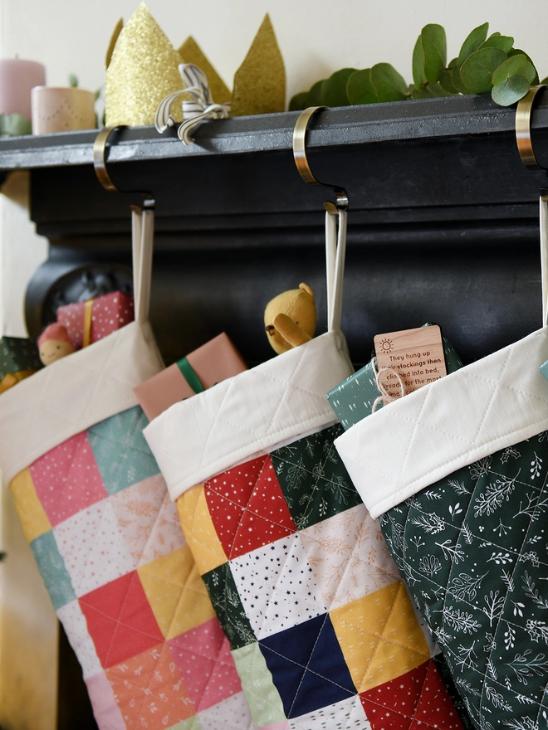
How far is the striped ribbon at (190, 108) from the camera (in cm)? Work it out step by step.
Edge pixels: (194, 65), (161, 133)
Real span ≈ 8.8 cm
Span in pixels = √((194 - 161)² + (133 - 65)²) = 76 px
Focal length ≈ 680 px
Distance = focal length × real span / span in pixels = 680 × 8.8 / 76 = 78.7 cm
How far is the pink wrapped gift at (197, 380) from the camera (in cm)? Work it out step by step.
Edge pixels: (139, 403), (235, 350)
Real span ≈ 13.6 cm
Span in pixels = √((235 - 139)² + (403 - 350)²) = 110 px
Distance = focal length × real span / span in pixels = 680 × 13.6 / 110 = 84.1 cm
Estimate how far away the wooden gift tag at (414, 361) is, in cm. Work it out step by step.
Edge pixels: (377, 368), (444, 356)
Real span ≈ 6.8 cm
Span in pixels = √((444 - 377)² + (368 - 356)²) = 68 px
Distance = focal length × real span / span in pixels = 680 × 6.8 / 68 = 68.0 cm
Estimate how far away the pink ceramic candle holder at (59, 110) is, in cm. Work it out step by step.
Edge pixels: (31, 111), (94, 111)
Real span ≈ 8.8 cm
Span in pixels = 94 - 31 = 63 px
Distance = focal length × real span / span in pixels = 680 × 8.8 / 63 = 95.0 cm
